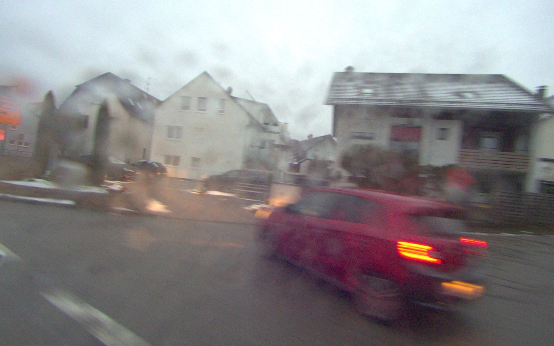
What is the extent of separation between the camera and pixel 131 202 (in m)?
8.86

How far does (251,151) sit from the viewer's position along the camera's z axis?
2802 cm

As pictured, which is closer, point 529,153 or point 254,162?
point 529,153

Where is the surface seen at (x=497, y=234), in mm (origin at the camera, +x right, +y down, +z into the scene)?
(9744, 2597, 12613)

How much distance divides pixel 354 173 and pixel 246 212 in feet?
17.6

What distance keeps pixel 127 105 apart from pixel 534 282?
34.9 m

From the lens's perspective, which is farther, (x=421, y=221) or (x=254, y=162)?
(x=254, y=162)

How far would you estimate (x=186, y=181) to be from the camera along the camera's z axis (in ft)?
94.8

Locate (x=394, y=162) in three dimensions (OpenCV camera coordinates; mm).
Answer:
(5622, -492, 13842)

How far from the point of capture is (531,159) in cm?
1668

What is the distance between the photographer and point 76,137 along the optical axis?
29681 millimetres

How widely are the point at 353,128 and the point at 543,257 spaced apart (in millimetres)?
12566

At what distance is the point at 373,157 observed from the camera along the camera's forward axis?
1273 centimetres

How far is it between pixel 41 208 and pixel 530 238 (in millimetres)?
17410

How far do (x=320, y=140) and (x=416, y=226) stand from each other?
7015 cm

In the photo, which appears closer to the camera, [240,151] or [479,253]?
[479,253]

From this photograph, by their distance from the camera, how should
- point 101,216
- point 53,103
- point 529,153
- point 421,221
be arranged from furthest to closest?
1. point 529,153
2. point 53,103
3. point 101,216
4. point 421,221

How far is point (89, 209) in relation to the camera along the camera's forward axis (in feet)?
27.2

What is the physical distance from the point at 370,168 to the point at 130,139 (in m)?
27.5

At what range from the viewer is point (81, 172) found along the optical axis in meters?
13.7

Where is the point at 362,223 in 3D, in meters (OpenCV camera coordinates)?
(1.22, 0.69, 4.09)

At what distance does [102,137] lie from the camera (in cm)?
1291

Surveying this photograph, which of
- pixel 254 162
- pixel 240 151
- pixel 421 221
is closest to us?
pixel 421 221
